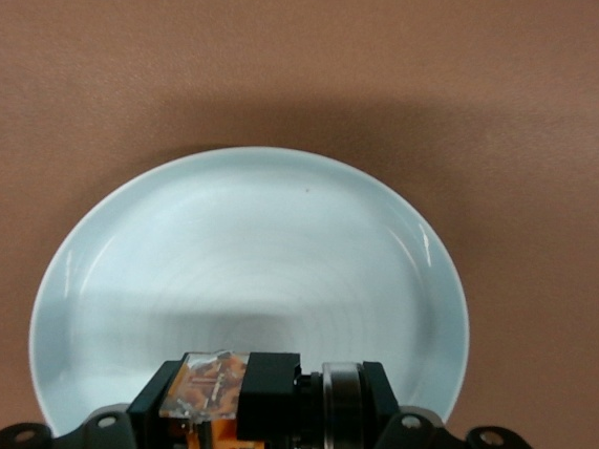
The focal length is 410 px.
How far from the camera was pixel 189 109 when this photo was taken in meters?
0.16

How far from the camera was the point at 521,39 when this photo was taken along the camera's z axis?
17.0 cm

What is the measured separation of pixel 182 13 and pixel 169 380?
0.14 meters

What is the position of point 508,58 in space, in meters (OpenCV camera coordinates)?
(0.087, -0.069, 0.171)

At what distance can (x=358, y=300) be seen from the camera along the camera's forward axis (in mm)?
185

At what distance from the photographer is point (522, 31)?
16.9 centimetres

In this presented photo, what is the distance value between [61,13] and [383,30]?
0.401 ft

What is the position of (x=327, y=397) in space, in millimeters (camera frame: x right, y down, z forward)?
(9, 54, 124)

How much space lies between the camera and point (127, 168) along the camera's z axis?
16.6 cm

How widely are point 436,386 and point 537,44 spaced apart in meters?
0.16

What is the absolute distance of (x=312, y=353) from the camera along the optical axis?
18.9 cm

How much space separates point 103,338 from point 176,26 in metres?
0.13

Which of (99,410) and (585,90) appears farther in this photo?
(585,90)

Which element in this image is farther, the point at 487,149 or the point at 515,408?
the point at 515,408

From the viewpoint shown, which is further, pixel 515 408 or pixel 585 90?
pixel 515 408

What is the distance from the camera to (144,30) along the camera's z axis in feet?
0.51

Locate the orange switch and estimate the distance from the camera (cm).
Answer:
(215, 389), 12.9 cm

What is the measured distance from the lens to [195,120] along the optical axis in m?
0.16

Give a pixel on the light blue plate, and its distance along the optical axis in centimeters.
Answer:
(253, 255), 17.6 centimeters
